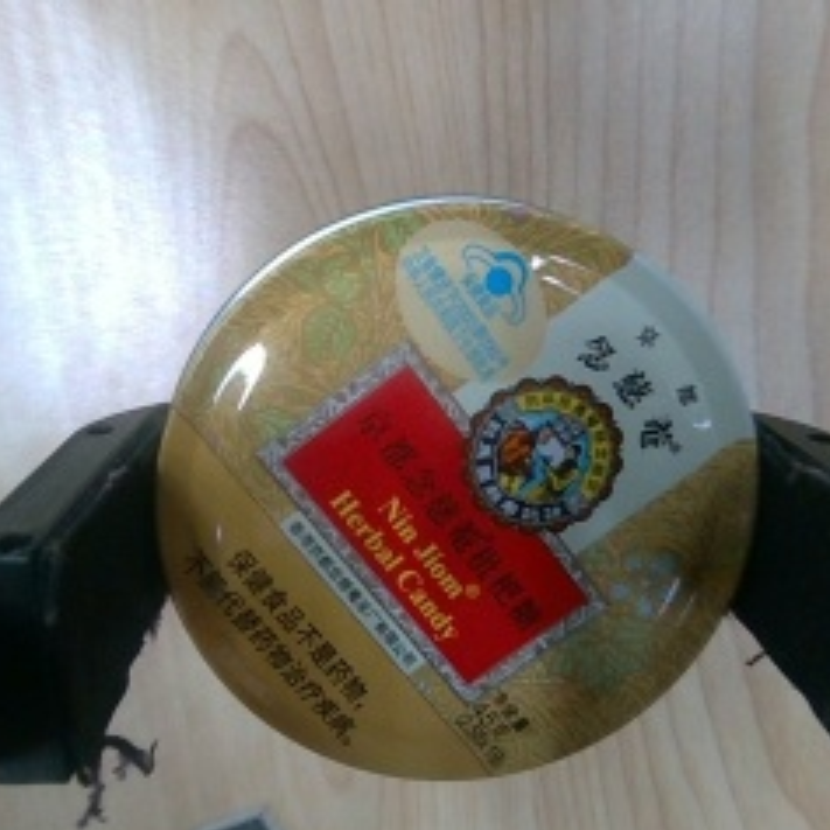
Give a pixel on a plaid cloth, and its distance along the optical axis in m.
not in frame
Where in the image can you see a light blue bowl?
can't see any light blue bowl
Where in the image do you see a round candy tin, and how far from the camera (in m)?
x=460, y=478, 0.08 m
